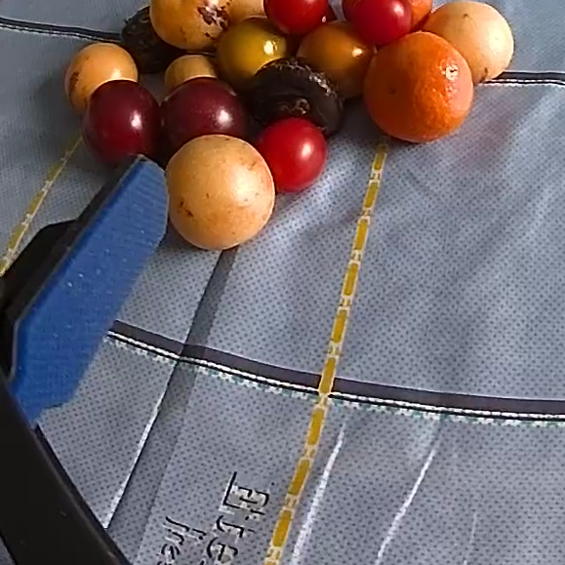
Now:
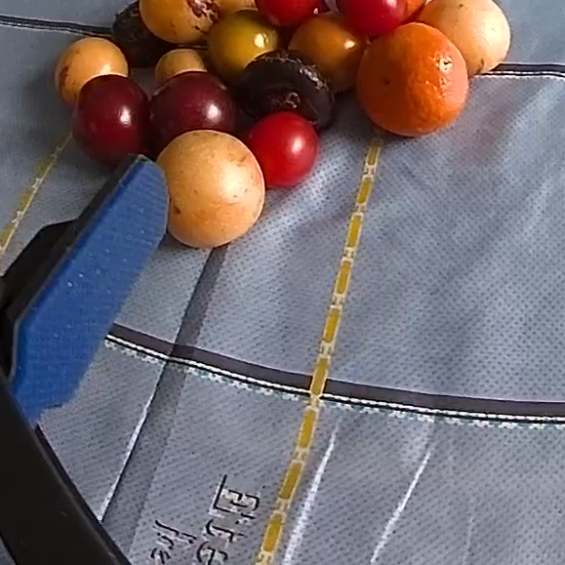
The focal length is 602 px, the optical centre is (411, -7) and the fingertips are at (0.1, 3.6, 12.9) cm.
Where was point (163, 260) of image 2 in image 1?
[170, 262]
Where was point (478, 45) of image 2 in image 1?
[482, 53]
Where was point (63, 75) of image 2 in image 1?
[73, 80]
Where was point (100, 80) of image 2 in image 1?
[111, 85]
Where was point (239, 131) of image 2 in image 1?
[249, 136]
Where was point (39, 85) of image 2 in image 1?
[48, 90]
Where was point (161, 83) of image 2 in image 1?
[171, 89]
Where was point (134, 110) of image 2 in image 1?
[144, 116]
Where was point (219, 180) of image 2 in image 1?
[230, 183]
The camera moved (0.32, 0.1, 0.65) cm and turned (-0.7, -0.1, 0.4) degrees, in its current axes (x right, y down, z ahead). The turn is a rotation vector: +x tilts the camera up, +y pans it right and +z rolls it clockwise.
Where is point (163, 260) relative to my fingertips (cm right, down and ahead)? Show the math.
Match in image 1: (170, 262)
Lens distortion: too large to triangulate
Depth by eye ≈ 21.1 cm
Right of the camera ≈ -10.0 cm
Down from the camera ≈ 10.8 cm
Offset = (right, down, depth) - fingertips = (-10.0, 10.8, 21.1) - (0.1, 3.6, 12.9) = (-10.1, 7.2, 8.2) cm
Between the fingers? no
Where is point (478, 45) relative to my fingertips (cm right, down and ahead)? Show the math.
Match in image 1: (482, 53)
Lens distortion: small
Corrected for the turn = (482, 53) rotated by (0.7, 0.1, -0.4) degrees = (483, 45)
Shift in x = 483 - 478 = 5 px, too small to triangulate
Depth by eye ≈ 27.9 cm
Right of the camera = (x - centre x) × depth / focal length = (478 - 411) × 27.9 / 602 = 3.1 cm
Down from the camera = (y - centre y) × depth / focal length = (45 - (-7)) × 27.9 / 602 = 2.4 cm
Offset = (right, down, depth) - fingertips = (3.1, 2.4, 27.9) - (0.1, 3.6, 12.9) = (3.0, -1.2, 15.0) cm
Between the fingers? no
